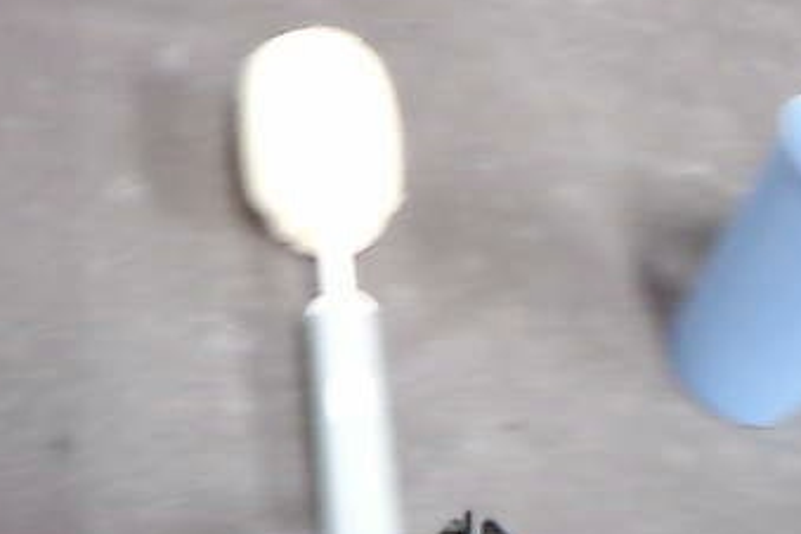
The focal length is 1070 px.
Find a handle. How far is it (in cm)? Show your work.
Pixel: (355, 495)
Edge pixels: (317, 466), (392, 461)
Size in pixels = √((392 − 317)² + (466 − 461)²) = 75 px
Actual size ≈ 2.2 cm
Distance = focal length × actual size ÷ size in pixels = 1070 × 2.2 ÷ 75 = 31.4 cm
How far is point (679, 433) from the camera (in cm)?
39.5
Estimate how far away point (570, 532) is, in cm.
34.4
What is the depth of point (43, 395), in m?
0.31
